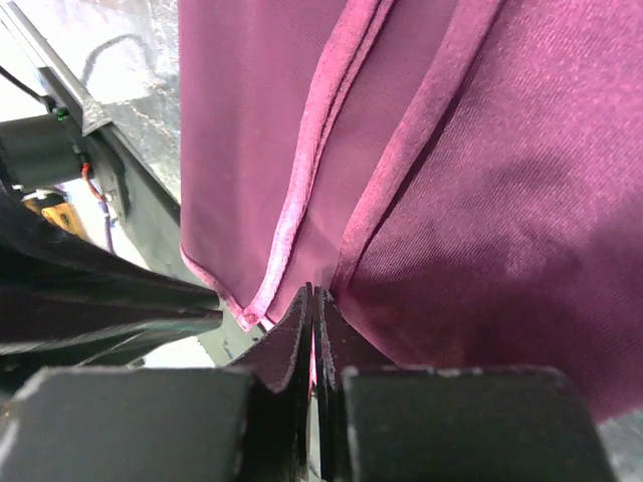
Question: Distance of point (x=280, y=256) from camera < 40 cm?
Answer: yes

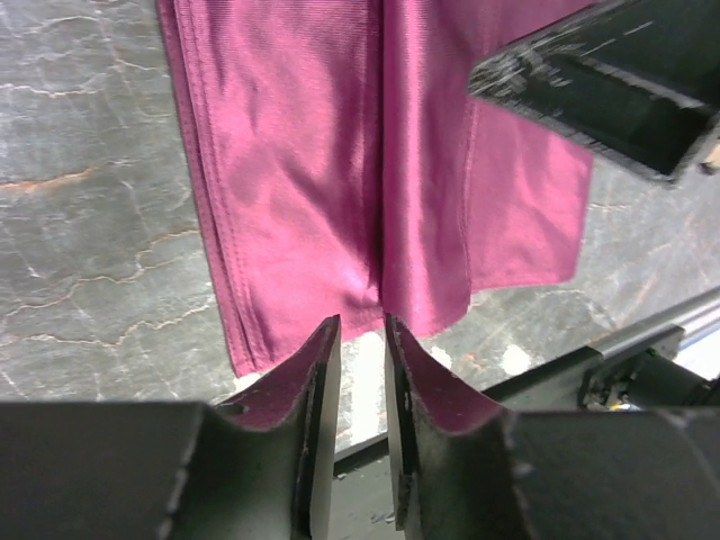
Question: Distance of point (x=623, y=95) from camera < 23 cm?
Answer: yes

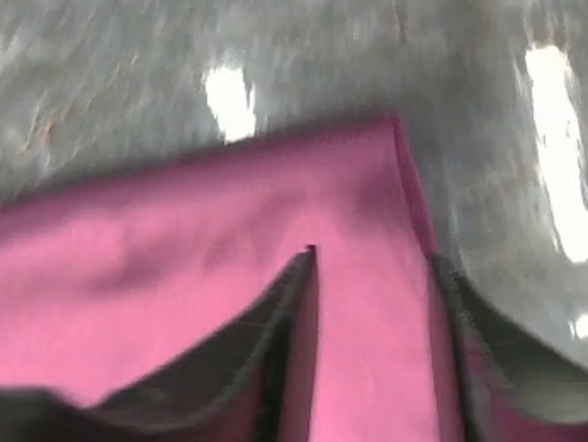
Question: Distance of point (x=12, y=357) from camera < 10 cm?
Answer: no

